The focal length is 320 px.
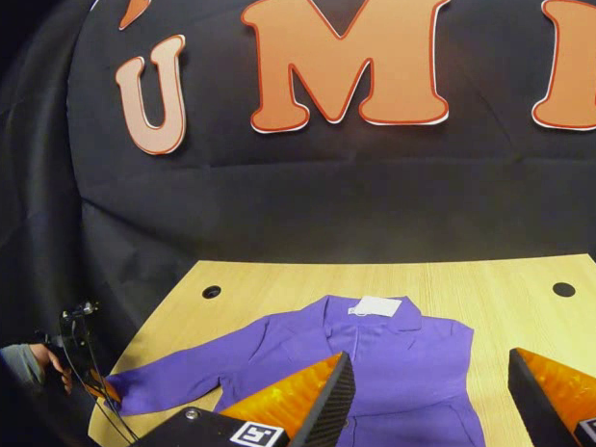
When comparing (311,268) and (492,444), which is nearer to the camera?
(492,444)

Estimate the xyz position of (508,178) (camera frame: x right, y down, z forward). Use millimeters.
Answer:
(386, -101, 475)

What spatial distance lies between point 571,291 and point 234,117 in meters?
0.81

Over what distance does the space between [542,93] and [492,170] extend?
0.19 m

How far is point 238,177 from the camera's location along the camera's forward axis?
0.65m

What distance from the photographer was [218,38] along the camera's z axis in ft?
1.56

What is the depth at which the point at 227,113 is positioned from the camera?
563mm

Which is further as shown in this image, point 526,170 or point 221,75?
point 221,75

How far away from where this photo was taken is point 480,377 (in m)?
0.35

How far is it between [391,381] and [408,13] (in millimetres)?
642

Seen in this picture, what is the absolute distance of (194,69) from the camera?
1.735ft

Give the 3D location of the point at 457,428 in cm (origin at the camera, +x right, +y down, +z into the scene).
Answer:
(17.2, 30.7, 28.0)

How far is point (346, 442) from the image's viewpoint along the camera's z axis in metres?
0.30

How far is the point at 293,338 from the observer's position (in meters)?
0.53

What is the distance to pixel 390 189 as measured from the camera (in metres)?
0.57

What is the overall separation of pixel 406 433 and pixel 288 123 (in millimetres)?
579

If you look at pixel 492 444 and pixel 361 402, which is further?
pixel 361 402
